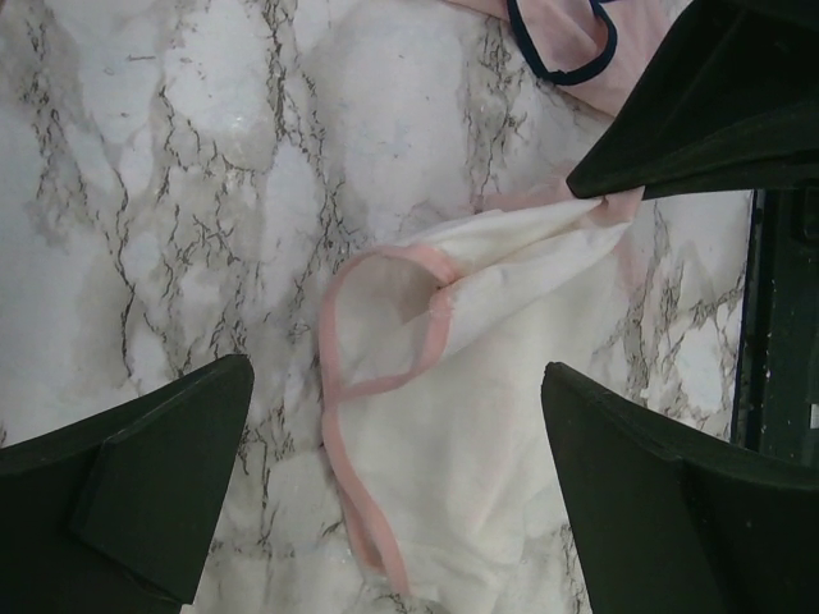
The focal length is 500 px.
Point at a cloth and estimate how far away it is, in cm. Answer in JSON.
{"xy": [444, 322], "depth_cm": 18.2}
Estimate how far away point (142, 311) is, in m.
0.206
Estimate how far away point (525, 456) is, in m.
0.262
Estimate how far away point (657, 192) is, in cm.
18.9
